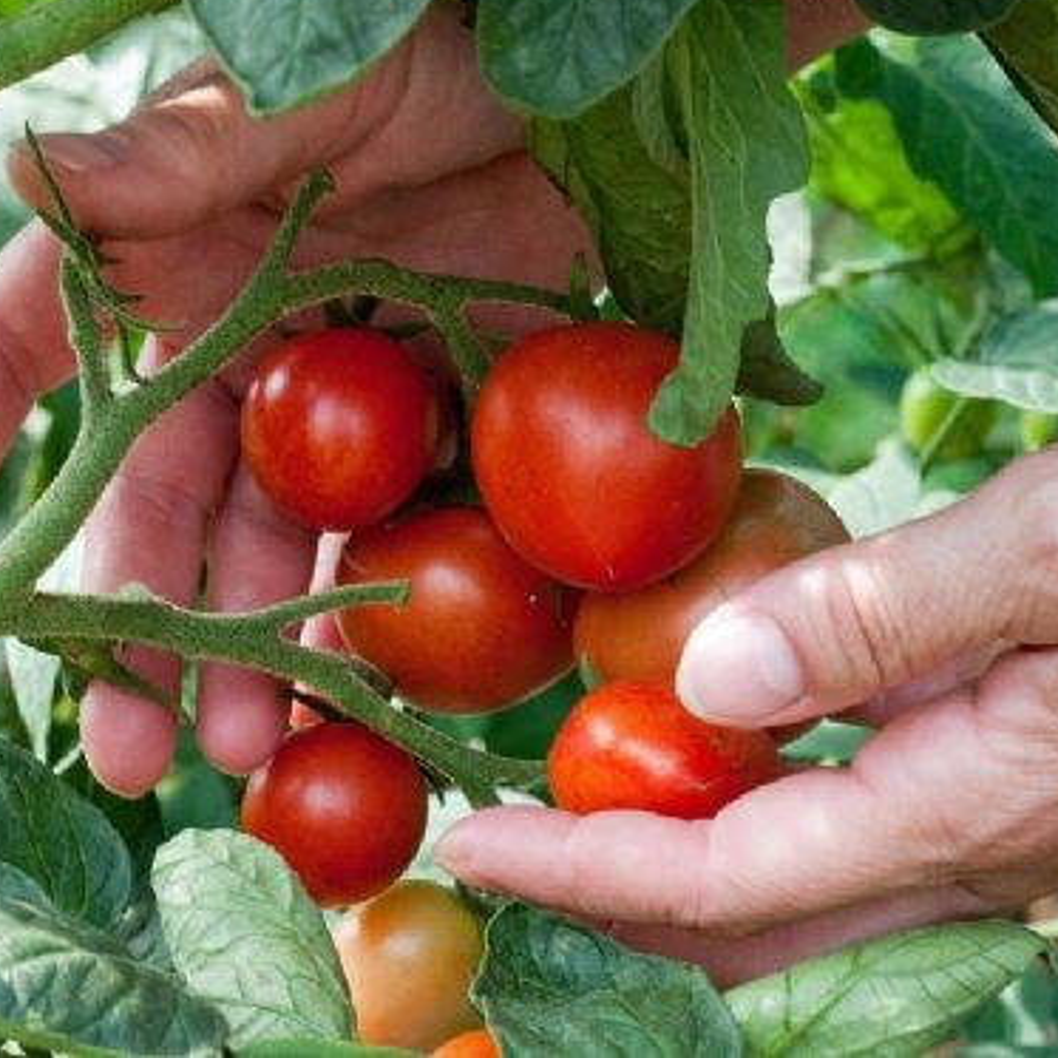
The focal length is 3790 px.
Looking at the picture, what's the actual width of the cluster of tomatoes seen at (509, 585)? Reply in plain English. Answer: The cluster of tomatoes seen at (509, 585): about 9.6 cm.
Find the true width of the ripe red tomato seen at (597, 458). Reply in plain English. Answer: Around 4.2 cm across.
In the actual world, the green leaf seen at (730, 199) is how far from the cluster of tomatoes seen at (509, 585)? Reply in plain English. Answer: Best guess: 12.8 cm.
